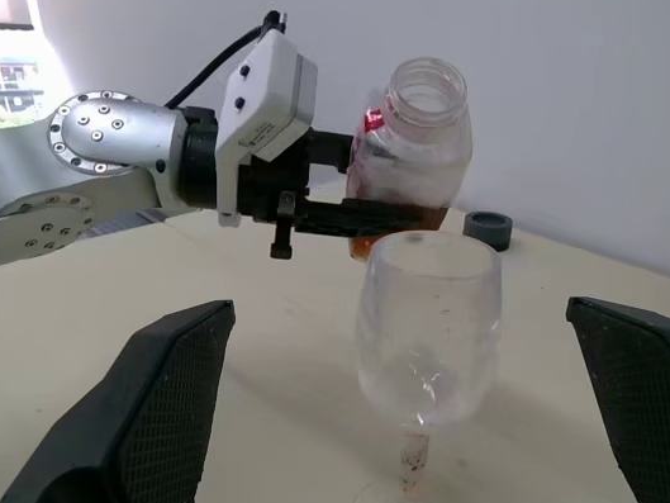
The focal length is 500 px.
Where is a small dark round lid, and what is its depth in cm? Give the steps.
Pixel: (488, 227)
Edge pixels: (464, 224), (511, 235)
Size in the image = sqrt((511 - 464)^2 + (235 - 224)^2) = 48 px
Physical size ≈ 6.0 cm
Depth = focal length * physical size / size in the image = 500 * 6.0 / 48 = 62.5 cm
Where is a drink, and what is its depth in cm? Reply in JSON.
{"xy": [429, 217], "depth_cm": 28.0}
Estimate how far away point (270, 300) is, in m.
0.501
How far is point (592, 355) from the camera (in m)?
0.096
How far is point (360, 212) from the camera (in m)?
0.273
